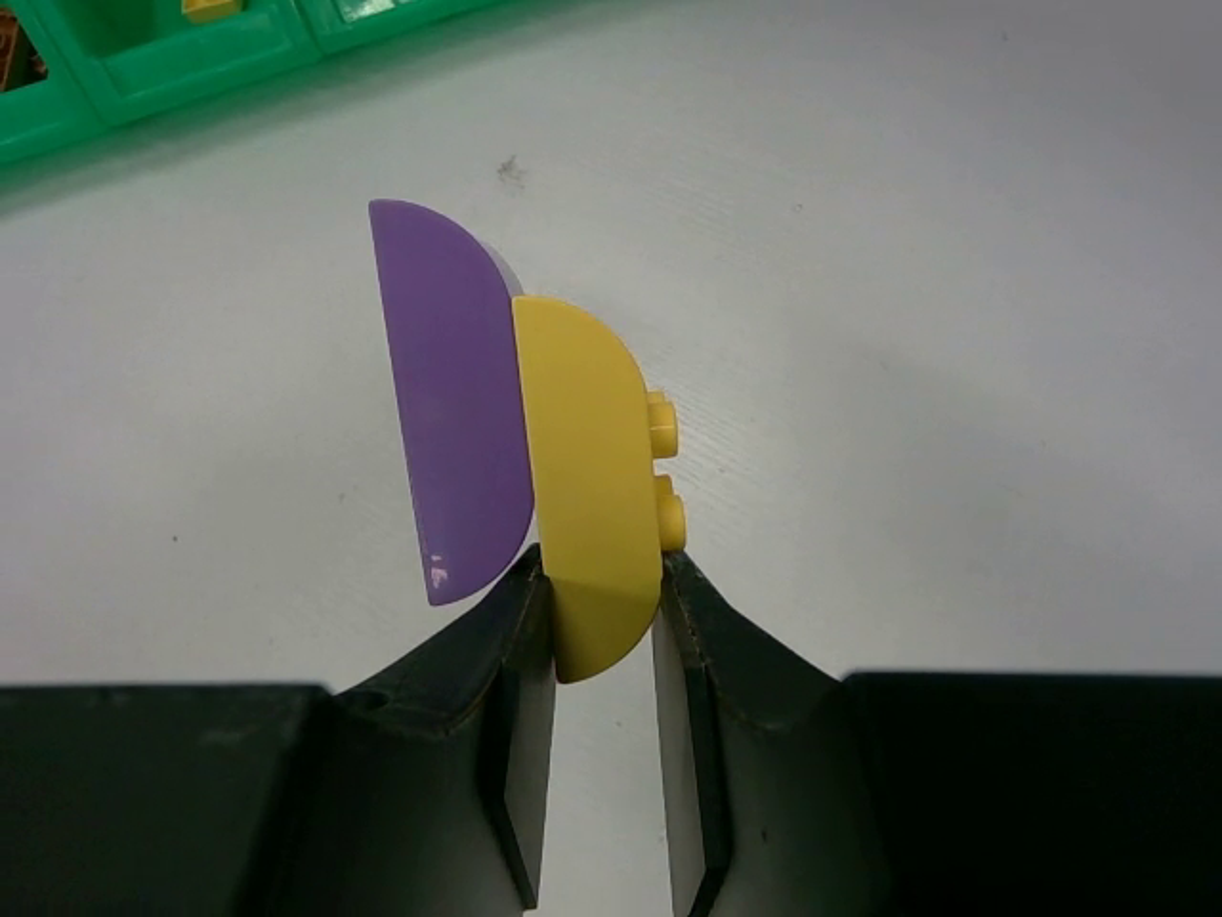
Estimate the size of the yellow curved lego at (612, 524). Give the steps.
Physical size ≈ 5.5 cm
Edge pixels: (588, 315), (627, 651)
Apparent size = √((627 − 588)² + (651 − 315)²) = 338 px
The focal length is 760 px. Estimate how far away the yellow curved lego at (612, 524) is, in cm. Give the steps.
Depth = focal length × physical size ÷ apparent size = 760 × 5.5 ÷ 338 = 12.4 cm
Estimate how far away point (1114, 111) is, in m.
0.330
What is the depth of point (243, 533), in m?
0.340
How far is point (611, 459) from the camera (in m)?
0.119
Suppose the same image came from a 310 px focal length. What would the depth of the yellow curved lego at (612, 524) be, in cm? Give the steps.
Depth = focal length × physical size ÷ apparent size = 310 × 5.5 ÷ 338 = 5.0 cm
